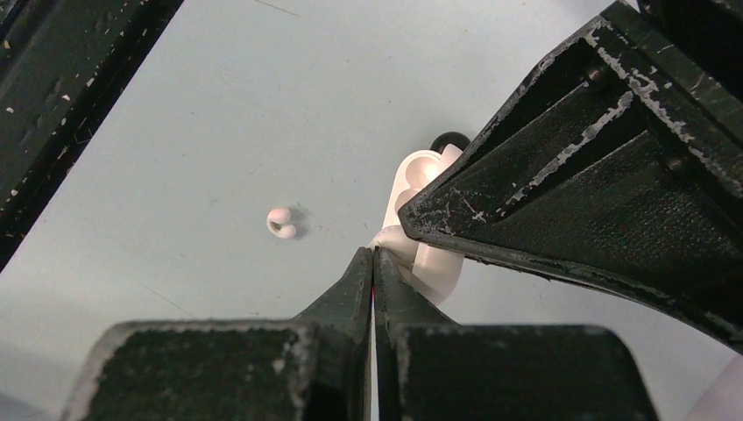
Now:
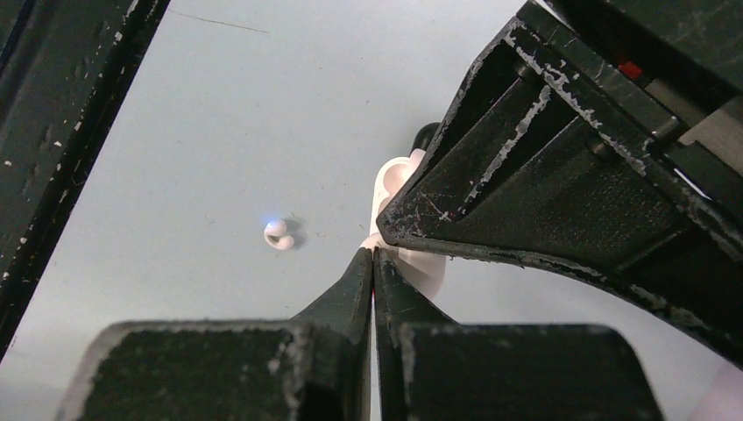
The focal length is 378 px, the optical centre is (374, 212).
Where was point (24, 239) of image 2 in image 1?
[14, 192]
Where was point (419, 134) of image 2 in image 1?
[436, 141]
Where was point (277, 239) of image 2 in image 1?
[279, 226]
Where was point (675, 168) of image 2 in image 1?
moved
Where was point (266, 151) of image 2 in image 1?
[281, 136]
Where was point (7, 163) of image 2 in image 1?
[9, 110]
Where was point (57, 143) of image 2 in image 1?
[65, 96]
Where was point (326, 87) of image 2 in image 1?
[350, 80]
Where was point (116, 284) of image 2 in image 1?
[105, 251]
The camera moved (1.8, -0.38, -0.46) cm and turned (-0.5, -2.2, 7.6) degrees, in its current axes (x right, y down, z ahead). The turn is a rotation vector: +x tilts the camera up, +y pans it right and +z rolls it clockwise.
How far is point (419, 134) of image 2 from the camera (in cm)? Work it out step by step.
Same point in image 1: (436, 141)
Lens distortion: small
Without the rotation = (436, 141) rotated by (0.5, 2.2, -7.6) degrees = (441, 128)
Shift in x = 441 − 419 = 22 px
Pixels from centre = 441 − 374 = 67 px
Depth = (focal length × move right − pixels from centre × move ahead) / shift = (378 × 1.8 − 67 × (-0.46)) / 22 = (680.4 − (-30.82)) / 22 = 711.22 / 22 = 32.3 cm
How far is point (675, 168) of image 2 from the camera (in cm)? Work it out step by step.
Same point in image 1: it moved, so can't triangulate
Estimated depth ≈ 6.5 cm
